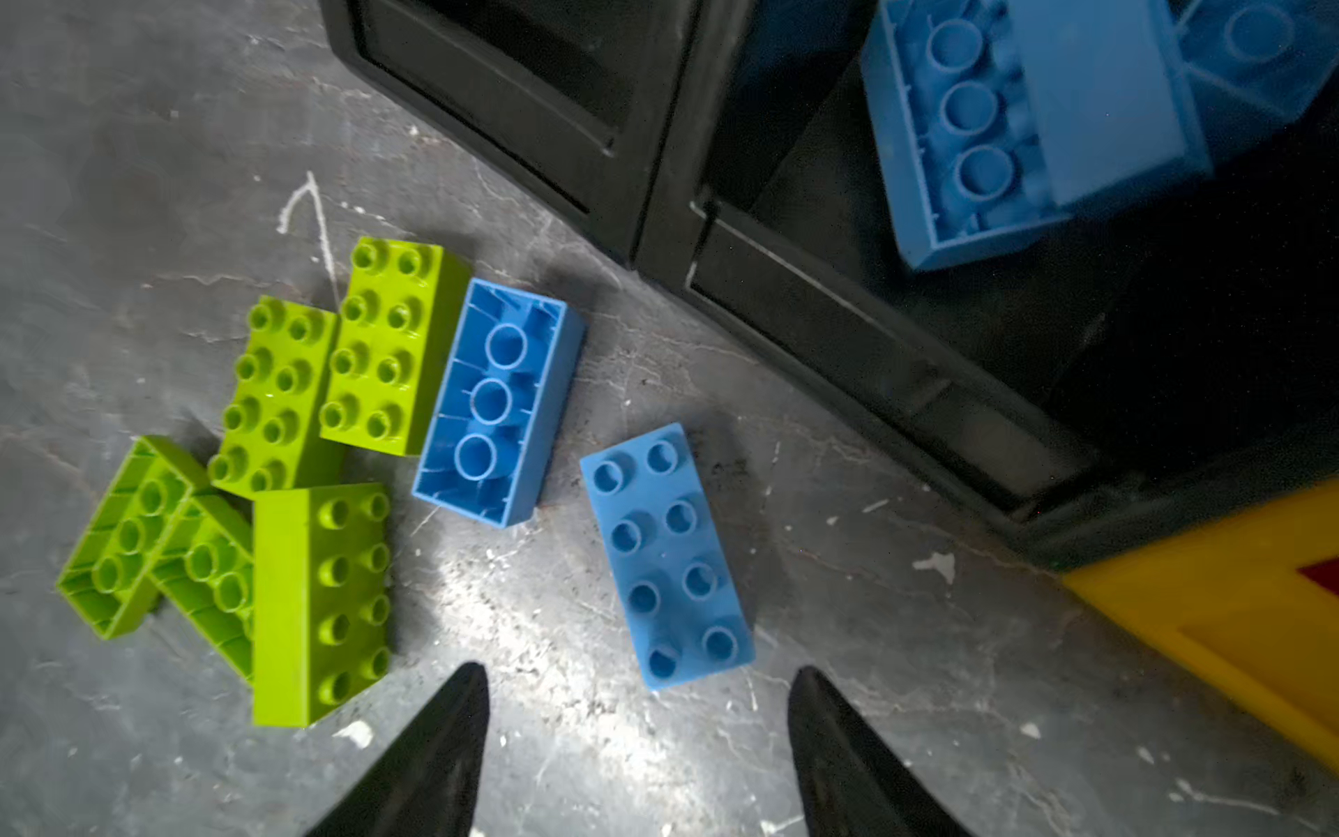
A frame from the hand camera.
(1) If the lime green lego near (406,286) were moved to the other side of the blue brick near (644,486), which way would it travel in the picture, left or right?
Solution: right
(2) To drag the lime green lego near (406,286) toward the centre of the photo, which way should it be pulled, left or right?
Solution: right
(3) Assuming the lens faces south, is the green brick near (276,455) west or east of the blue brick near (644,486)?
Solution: east
